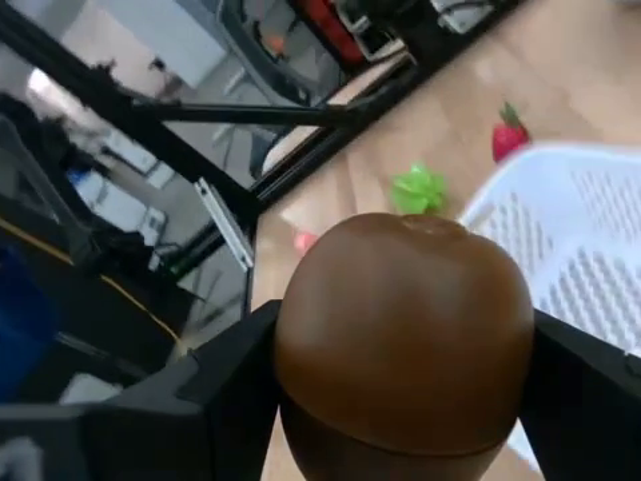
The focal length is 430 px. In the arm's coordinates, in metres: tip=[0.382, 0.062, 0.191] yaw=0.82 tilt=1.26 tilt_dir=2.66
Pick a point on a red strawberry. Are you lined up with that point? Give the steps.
Red strawberry: pixel (512, 138)
Spot straight below the gripper: (390, 316)
Gap right in the image: about 0.032 m
Gap up in the image: about 0.268 m
Image right, in the arm's axes = (cos(yaw), sin(yaw)) = (cos(0.82), sin(0.82)) = (0.682, 0.731)
Image up, in the arm's axes = (-sin(yaw), cos(yaw)) = (-0.731, 0.682)
Move = gap right * image right + gap up * image up = 0.032 * (0.682, 0.731) + 0.268 * (-0.731, 0.682) = (-0.174, 0.206) m
Target = tip + move = (0.382, 0.062) + (-0.174, 0.206) = (0.208, 0.268) m
Length of the move = sqrt((-0.174)^2 + 0.206^2) = 0.270 m
Lined up (within 0.02 m)? 0.270 >= 0.02, so no
